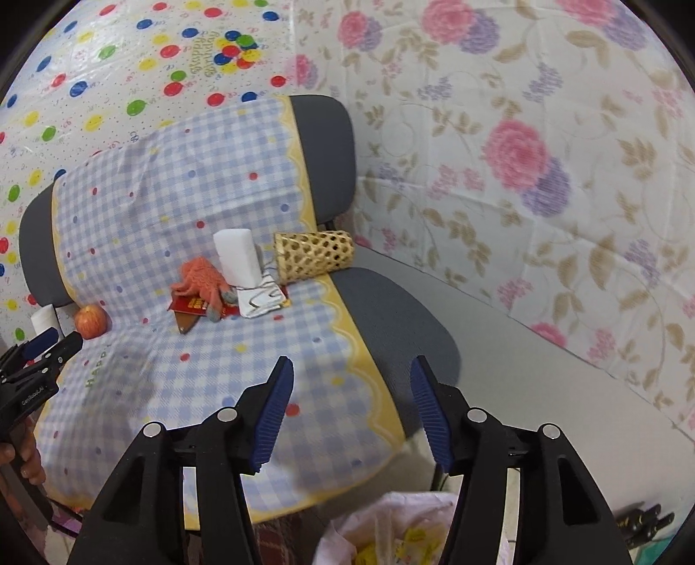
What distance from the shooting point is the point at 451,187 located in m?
0.424

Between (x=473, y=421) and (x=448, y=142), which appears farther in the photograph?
(x=448, y=142)

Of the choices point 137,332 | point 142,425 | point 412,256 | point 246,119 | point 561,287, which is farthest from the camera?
point 412,256

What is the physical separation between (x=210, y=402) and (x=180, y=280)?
0.305m

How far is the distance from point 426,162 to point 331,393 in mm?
424

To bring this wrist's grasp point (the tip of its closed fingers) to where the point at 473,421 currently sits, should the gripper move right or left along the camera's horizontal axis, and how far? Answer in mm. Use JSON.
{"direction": "right", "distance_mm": 37}

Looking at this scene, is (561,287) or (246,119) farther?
(246,119)

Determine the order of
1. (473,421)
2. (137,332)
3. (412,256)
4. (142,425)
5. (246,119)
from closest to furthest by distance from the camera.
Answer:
1. (473,421)
2. (142,425)
3. (137,332)
4. (246,119)
5. (412,256)

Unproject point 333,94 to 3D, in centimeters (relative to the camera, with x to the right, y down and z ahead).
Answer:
(-4.2, -50.9, 53.7)

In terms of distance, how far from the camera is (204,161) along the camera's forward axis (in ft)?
1.267

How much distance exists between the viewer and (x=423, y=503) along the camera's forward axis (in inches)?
11.83

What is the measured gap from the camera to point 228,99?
51.7cm

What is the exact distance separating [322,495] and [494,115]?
543mm

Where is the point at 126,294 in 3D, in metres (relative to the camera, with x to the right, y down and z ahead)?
(-0.442, -0.003, 0.393)

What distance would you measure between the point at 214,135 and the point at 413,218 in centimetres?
42.9

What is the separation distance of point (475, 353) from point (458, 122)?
455 millimetres

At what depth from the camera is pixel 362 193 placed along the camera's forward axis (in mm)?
619

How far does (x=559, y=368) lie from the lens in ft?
1.177

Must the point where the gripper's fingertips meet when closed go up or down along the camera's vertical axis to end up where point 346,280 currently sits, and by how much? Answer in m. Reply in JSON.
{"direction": "up", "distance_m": 0.063}

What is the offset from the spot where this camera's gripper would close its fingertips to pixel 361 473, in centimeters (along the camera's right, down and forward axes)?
(1.0, 13.6, 9.1)

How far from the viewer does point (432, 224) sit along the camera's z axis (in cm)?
49.4

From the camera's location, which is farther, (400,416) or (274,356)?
(274,356)

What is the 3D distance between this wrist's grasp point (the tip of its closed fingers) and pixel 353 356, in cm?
17.5

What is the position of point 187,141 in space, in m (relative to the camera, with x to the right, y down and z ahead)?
(-0.300, -0.285, 0.365)

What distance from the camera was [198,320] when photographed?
1.245 ft

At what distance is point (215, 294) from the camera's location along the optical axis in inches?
15.43

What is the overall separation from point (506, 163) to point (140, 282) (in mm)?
672
